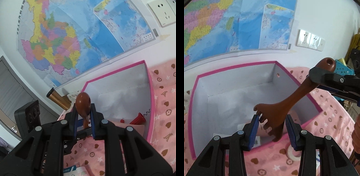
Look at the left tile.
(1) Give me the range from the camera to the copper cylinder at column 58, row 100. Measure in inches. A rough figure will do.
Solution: 23 in.
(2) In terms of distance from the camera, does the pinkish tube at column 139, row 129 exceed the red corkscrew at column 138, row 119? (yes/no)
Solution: No.
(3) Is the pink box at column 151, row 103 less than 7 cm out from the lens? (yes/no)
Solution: No.
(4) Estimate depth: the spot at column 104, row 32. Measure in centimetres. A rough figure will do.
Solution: 24 cm.
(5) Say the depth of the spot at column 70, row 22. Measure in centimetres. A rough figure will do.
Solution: 24 cm.
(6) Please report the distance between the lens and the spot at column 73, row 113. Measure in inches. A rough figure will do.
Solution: 4 in.
